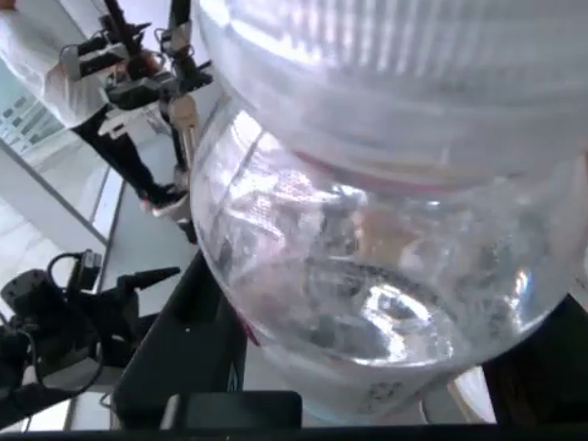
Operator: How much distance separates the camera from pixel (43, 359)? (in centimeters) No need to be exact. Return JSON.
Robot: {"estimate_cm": 51}
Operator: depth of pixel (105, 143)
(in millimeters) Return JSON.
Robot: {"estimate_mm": 1820}
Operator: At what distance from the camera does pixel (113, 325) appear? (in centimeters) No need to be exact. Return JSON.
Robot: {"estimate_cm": 54}
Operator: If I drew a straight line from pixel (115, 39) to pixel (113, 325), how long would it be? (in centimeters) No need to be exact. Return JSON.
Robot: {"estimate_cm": 121}
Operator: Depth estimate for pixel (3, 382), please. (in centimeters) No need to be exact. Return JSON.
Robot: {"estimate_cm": 50}
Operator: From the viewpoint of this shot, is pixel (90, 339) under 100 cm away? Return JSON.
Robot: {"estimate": true}
